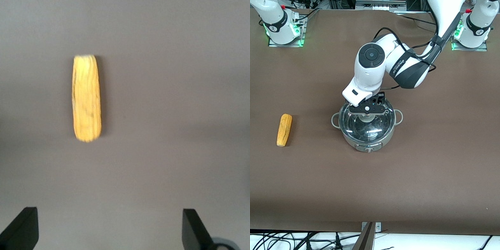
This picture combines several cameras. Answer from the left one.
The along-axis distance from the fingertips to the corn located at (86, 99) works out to 28.4 centimeters.
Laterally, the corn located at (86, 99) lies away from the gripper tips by 6.1 centimeters left.
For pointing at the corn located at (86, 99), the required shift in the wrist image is up.
